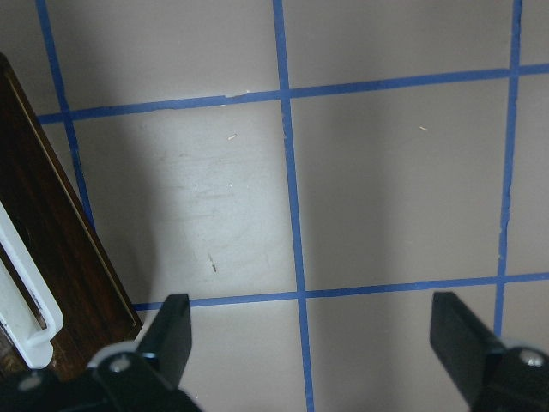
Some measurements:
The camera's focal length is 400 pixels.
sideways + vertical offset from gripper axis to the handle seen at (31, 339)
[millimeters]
You'd move 212 mm left and 99 mm down.
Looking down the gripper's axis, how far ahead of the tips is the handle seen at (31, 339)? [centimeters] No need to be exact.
Looks like 13 cm.
